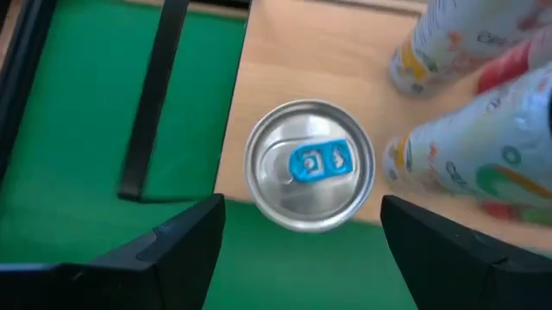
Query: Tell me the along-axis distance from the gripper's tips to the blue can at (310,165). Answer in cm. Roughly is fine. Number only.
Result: 9
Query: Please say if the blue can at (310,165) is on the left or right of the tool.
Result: right
